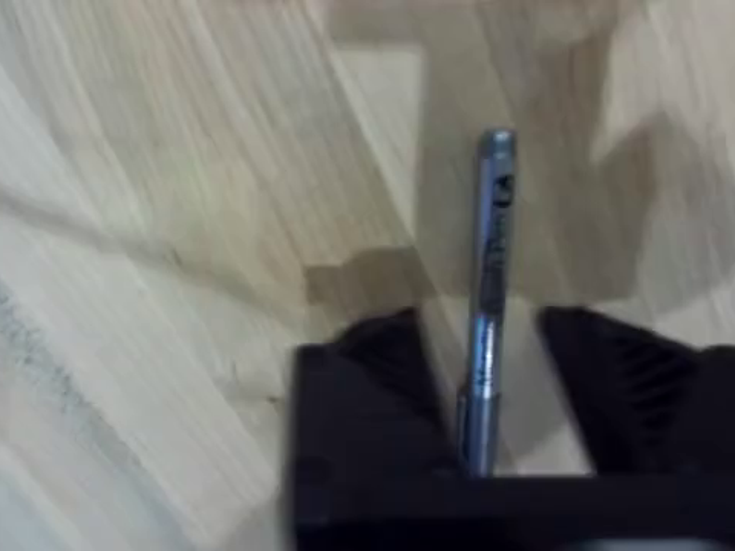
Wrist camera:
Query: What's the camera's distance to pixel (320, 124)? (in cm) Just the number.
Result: 17.8
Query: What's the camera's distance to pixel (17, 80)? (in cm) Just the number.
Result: 16.8
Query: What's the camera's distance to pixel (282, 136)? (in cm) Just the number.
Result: 17.8
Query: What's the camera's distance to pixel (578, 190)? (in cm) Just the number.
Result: 19.0
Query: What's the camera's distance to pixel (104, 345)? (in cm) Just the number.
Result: 20.3
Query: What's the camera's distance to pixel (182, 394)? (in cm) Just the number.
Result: 21.2
